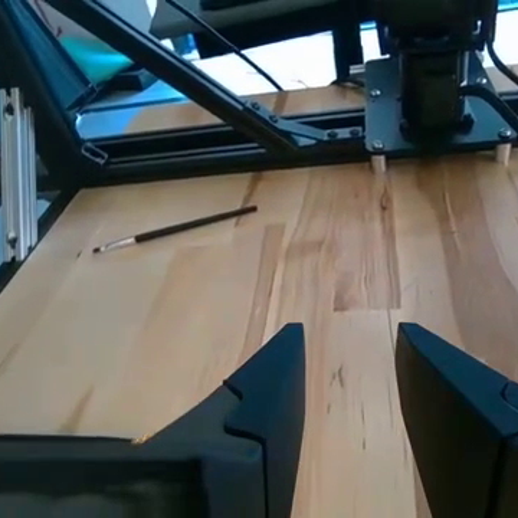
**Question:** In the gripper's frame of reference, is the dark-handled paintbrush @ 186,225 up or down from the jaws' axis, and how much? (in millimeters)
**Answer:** Move 57 millimeters down.

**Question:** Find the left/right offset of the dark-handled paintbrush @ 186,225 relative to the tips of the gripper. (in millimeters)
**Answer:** 118 millimeters to the left.

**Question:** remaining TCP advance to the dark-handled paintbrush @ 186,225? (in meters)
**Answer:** 0.284 meters along the approach axis.

